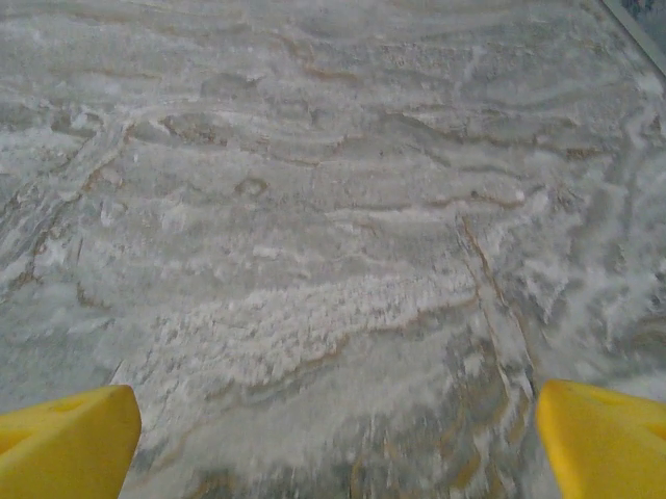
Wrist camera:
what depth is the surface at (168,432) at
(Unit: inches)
about 5.2 in

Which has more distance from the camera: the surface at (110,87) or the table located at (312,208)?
the surface at (110,87)

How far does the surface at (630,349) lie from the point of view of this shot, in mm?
about 150 mm

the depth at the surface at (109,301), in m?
about 0.157 m

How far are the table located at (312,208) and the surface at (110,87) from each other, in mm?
about 143 mm

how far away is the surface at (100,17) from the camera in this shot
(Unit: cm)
about 26.3 cm

